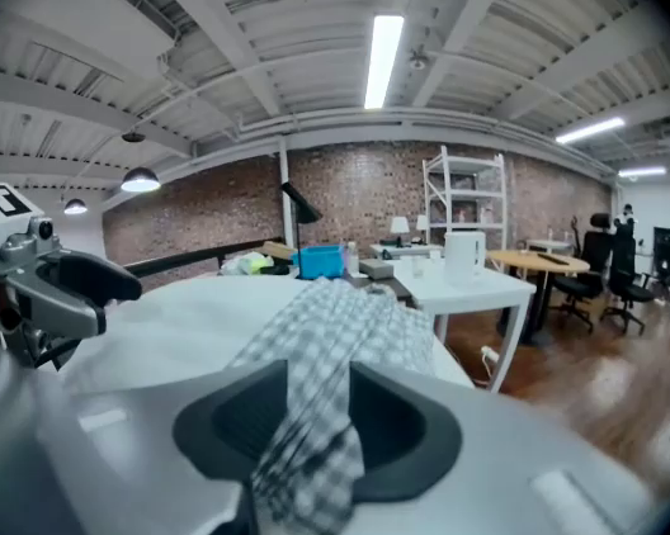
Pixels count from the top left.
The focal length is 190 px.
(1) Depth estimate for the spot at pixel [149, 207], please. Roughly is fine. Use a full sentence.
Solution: In this image, the depth of the spot at pixel [149, 207] is roughly 3.0m.
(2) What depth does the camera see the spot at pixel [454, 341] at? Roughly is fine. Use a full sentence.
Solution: From the viewpoint of this photo, the spot at pixel [454, 341] is 1.6m away.
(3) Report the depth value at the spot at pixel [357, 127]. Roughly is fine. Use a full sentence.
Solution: Relative to the camera, the spot at pixel [357, 127] sits at a depth of 2.6m.
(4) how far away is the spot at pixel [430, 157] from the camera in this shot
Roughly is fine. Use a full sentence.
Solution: The camera sees the spot at pixel [430, 157] at a depth of 2.6m.
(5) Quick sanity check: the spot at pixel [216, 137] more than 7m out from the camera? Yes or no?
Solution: No
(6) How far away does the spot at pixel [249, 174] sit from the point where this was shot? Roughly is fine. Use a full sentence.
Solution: From where the picture was taken, the spot at pixel [249, 174] is about 2.8m away.
